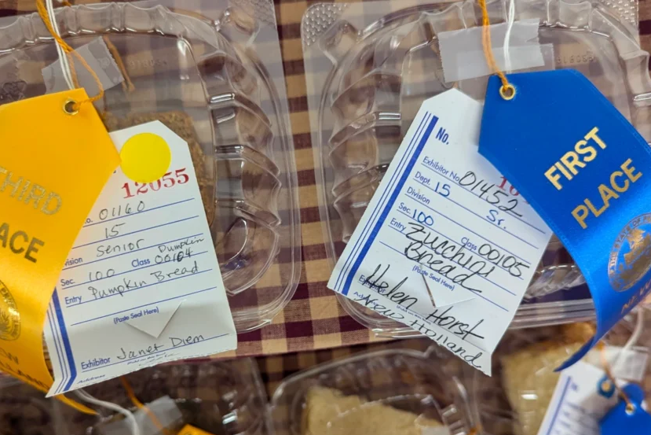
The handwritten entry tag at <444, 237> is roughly 85 mm across.
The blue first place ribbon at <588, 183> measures 50 mm across.
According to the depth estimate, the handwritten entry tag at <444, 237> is 312 mm from the camera.
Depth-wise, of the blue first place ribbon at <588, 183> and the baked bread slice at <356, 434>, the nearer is the blue first place ribbon.
